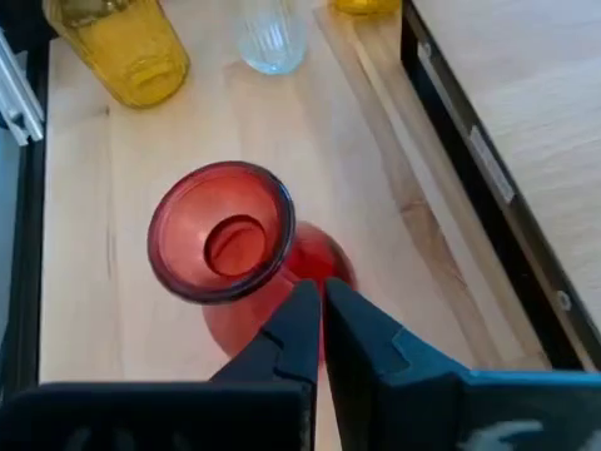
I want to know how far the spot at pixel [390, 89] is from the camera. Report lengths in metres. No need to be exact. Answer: 0.25
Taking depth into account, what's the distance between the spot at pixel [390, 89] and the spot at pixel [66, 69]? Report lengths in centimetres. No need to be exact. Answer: 25
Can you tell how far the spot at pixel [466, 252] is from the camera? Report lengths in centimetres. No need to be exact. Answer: 20
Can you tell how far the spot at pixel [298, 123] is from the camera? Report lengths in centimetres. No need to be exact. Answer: 25
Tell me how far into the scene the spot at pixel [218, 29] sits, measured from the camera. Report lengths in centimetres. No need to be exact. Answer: 30
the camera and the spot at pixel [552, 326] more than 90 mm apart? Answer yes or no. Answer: yes
